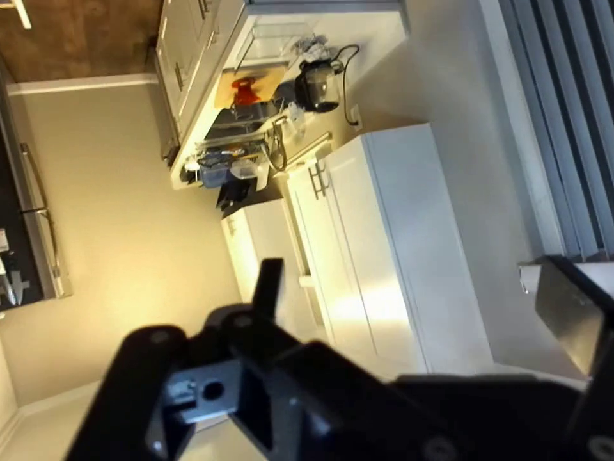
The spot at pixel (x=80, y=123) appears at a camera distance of 3.827m.
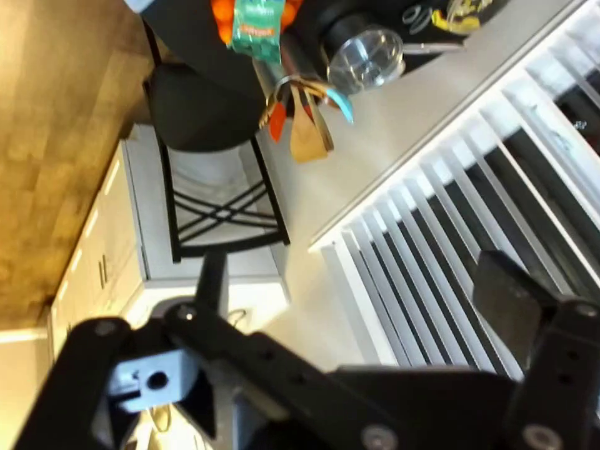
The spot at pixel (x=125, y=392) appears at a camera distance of 0.109m.
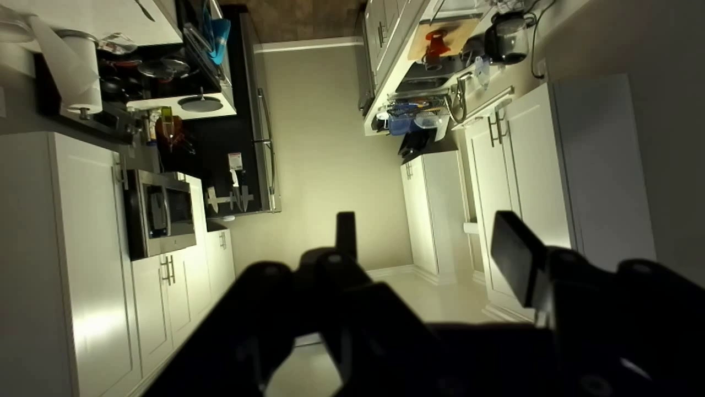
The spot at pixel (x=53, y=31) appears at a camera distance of 1.422m.
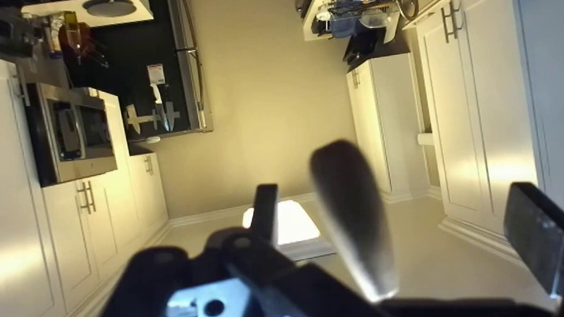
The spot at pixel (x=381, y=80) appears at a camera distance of 3.660m.
